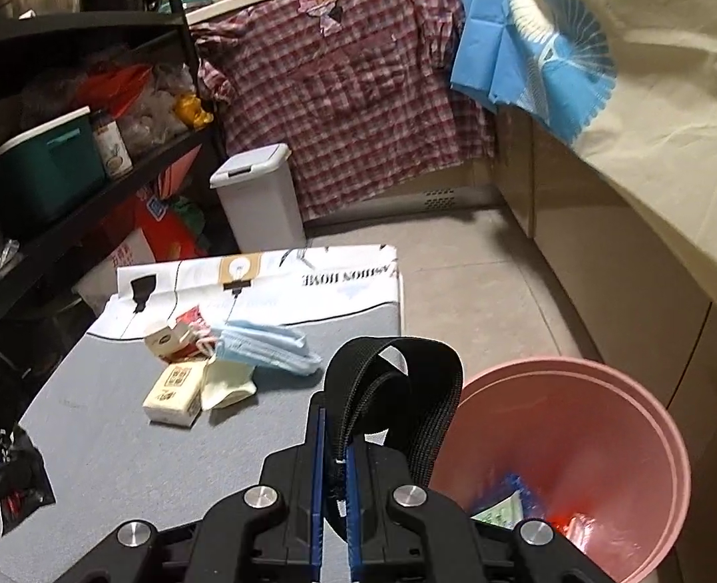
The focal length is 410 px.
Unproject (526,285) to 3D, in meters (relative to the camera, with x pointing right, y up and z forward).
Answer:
(0.412, 0.019, 0.941)

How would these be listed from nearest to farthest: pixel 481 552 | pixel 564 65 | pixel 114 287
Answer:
pixel 481 552
pixel 564 65
pixel 114 287

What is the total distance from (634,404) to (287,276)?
1.386 ft

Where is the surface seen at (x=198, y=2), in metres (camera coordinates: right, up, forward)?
(-0.598, 1.155, 1.223)

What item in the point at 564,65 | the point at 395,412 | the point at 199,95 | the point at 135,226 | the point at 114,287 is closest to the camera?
the point at 395,412

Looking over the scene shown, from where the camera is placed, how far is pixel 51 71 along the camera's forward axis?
627mm

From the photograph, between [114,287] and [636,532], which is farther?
[114,287]

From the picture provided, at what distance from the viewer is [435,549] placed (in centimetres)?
6.2

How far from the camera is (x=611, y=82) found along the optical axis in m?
0.34

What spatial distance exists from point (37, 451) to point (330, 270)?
38.3cm

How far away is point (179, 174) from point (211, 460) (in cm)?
88.7

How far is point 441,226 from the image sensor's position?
1265 millimetres

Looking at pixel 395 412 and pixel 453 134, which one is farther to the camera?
pixel 453 134

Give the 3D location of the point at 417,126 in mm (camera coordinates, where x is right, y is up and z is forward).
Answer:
(174, 479, 1118)

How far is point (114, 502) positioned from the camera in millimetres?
274

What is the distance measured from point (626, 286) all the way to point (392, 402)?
1.634ft

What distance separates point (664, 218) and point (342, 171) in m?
1.04

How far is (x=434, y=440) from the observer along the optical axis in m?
0.14

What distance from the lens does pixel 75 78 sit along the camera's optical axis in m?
0.65

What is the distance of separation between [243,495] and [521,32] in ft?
2.20

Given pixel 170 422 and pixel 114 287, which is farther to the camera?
pixel 114 287

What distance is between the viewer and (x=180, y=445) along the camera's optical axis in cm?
32.3

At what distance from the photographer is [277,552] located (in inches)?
2.52
